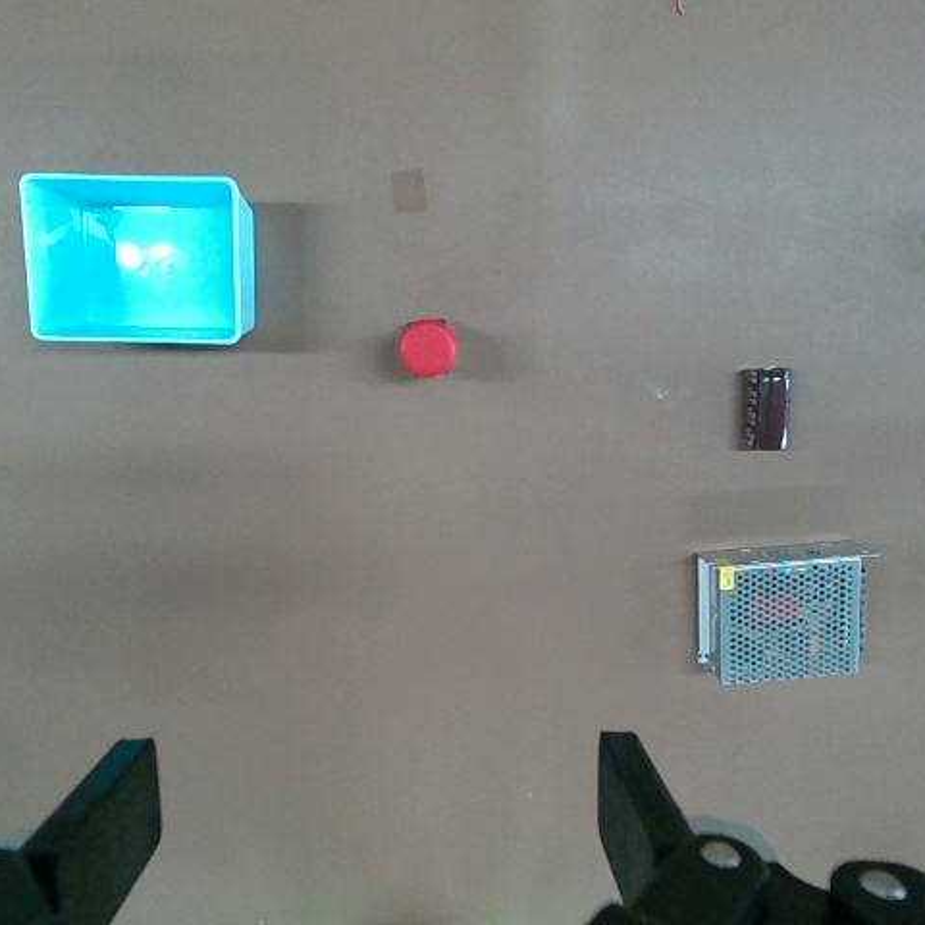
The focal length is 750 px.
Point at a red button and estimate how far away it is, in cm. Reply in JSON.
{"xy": [426, 342], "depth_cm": 50.2}
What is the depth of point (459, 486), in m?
0.596
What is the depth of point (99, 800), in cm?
12.5
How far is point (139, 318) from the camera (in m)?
0.574
